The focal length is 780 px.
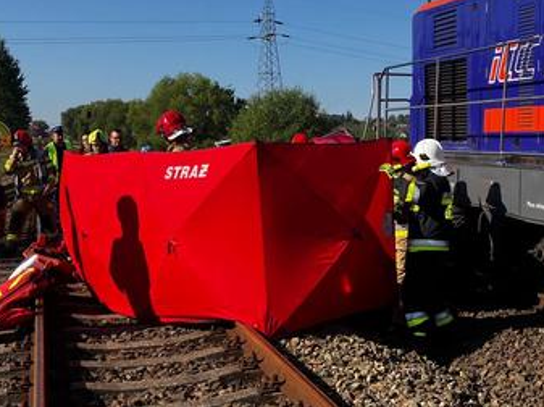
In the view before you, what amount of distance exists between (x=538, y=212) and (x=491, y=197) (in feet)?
3.14

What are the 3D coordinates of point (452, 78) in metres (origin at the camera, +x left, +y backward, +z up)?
(-2.27, -9.61, 1.57)

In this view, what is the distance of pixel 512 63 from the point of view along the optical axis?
8323 millimetres

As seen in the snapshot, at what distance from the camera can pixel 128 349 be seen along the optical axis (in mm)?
6430

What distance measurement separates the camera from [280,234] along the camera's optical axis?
20.5 ft

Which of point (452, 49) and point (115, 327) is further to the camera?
point (452, 49)

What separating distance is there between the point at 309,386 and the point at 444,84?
234 inches

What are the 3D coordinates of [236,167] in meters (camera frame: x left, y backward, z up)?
(0.27, -6.22, 0.29)

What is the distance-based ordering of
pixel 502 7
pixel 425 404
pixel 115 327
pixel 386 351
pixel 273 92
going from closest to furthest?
1. pixel 425 404
2. pixel 386 351
3. pixel 115 327
4. pixel 502 7
5. pixel 273 92

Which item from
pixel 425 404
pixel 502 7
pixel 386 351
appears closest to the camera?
pixel 425 404

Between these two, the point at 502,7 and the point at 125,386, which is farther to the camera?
the point at 502,7

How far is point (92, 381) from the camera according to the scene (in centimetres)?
574

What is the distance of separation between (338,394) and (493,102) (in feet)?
13.9

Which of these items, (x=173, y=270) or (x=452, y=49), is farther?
(x=452, y=49)

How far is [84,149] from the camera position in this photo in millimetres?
14437

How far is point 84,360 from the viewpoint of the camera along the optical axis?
6223 millimetres

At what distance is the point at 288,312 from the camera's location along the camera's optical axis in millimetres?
6281

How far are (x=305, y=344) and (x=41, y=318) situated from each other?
237 centimetres

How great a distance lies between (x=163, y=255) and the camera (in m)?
6.91

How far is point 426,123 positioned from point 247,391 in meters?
5.84

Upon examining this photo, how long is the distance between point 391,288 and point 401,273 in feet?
2.29

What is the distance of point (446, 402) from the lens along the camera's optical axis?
4969 mm

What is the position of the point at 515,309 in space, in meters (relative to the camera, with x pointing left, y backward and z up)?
(-2.59, -8.09, -1.13)
